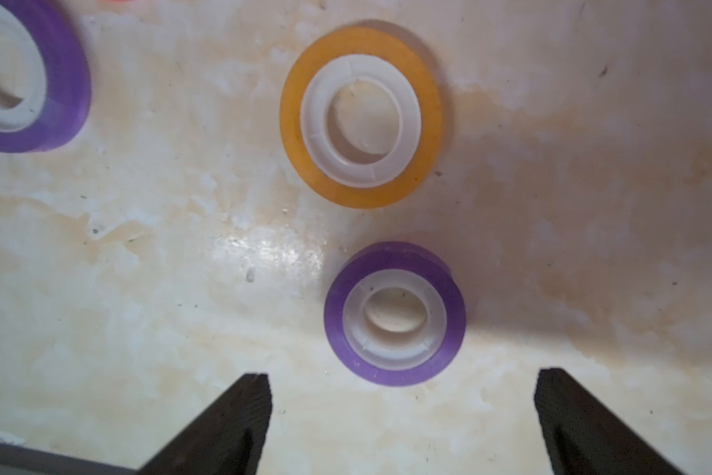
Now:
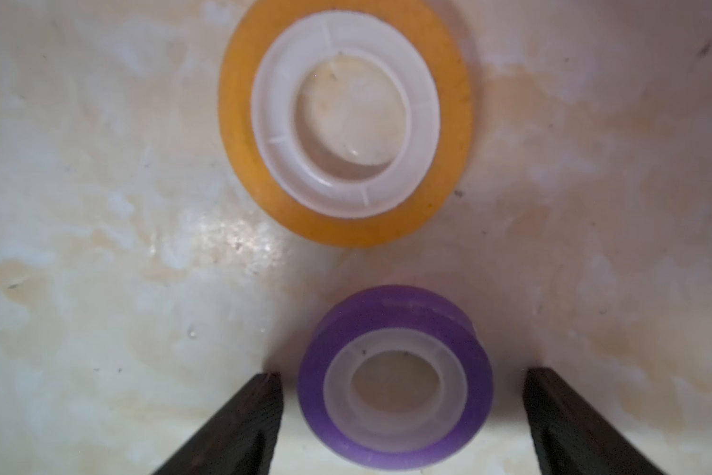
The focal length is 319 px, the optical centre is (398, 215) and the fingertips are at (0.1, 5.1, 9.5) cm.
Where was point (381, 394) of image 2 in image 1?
[385, 325]
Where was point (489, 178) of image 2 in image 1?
[458, 162]
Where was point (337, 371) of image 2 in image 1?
[351, 303]
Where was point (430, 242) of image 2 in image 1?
[419, 209]
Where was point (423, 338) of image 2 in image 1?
[414, 277]
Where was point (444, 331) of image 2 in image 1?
[429, 272]
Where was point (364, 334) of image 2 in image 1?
[371, 274]
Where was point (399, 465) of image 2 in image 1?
[397, 381]
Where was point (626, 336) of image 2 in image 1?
[569, 284]
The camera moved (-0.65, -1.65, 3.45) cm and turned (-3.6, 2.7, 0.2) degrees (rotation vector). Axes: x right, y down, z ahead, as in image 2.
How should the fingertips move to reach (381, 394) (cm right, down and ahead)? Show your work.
Match in image 1: (385, 325)
Lens distortion: small
Corrected for the turn = (385, 325) rotated by (3.6, -2.7, -0.2) degrees = (371, 303)
Parallax in y = 303 - 394 = -91 px
Pixels from centre = 303 - 215 = 88 px
Depth = (focal length * move down - pixels from centre * move ahead) / parallax = (319 * (-1.65) - 88 * 3.45) / (-91) = (-526.35 - 303.6) / (-91) = -829.95 / (-91) = 9.1 cm
Right of the camera ~ -0.5 cm
Down from the camera ~ 4.8 cm
Offset = (right, down, depth) - fingertips = (-0.5, 4.8, 9.1) - (0.1, 5.1, 9.5) = (-0.6, -0.3, -0.4) cm
Would the fingertips close on that exact spot? yes
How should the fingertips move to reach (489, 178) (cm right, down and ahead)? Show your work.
Match in image 1: (458, 162)
Lens distortion: small
Corrected for the turn = (458, 162) rotated by (3.6, -2.7, -0.2) degrees = (443, 141)
Parallax in x = 443 - 489 = -46 px
Pixels from centre = 443 - 398 = 45 px
Depth = (focal length * move right - pixels from centre * move ahead) / parallax = (319 * (-0.65) - 45 * 3.45) / (-46) = (-207.35 - 155.25) / (-46) = -362.6 / (-46) = 7.9 cm
Right of the camera = (x - centre x) * depth / focal length = (489 - 398) * 7.9 / 319 = 2.3 cm
Down from the camera = (y - centre y) * depth / focal length = (178 - 215) * 7.9 / 319 = -0.9 cm
Offset = (right, down, depth) - fingertips = (2.3, -0.9, 7.9) - (0.1, 5.1, 9.5) = (2.2, -6.0, -1.6) cm
Would the fingertips close on that exact spot? no
